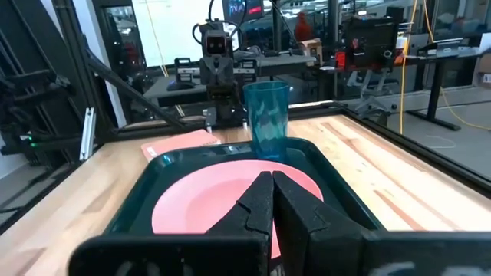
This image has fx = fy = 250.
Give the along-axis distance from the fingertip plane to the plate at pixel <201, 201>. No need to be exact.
10 inches or so.

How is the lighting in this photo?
The scene is brightly lit, with the wooden table top looking pale and washed out in places.

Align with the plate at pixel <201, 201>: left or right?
Looks like left.

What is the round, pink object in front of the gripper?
A plate

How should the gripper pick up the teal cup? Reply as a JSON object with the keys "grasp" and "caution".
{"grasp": "Close the fingers around the sides of the cup and lift straight up", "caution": "Grip gently and keep it upright so it doesn't tip or get squeezed too hard"}

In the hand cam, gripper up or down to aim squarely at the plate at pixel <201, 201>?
Nudge it down.

